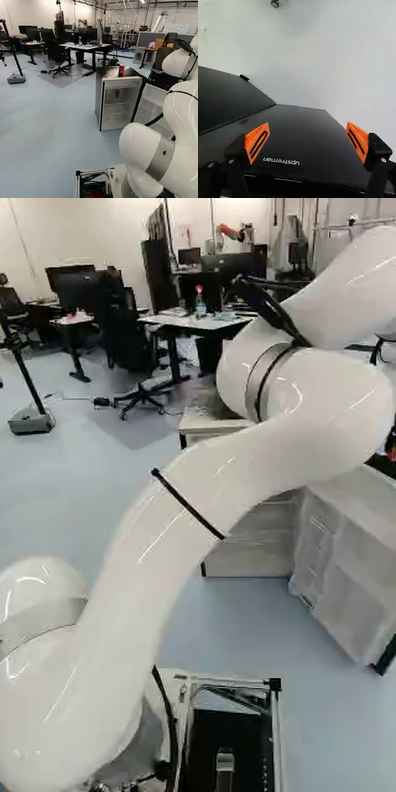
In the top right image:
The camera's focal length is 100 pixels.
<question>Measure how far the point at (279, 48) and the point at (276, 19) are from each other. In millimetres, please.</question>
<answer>Close to 251 mm.</answer>
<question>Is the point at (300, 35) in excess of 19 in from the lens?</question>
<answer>yep</answer>
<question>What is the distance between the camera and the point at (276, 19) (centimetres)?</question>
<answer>The depth is 91 cm.</answer>
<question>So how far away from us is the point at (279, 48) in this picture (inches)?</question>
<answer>About 36 in from the camera.</answer>
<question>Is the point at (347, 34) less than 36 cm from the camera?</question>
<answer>nope</answer>
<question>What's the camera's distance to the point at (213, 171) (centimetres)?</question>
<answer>The depth is 10 cm.</answer>
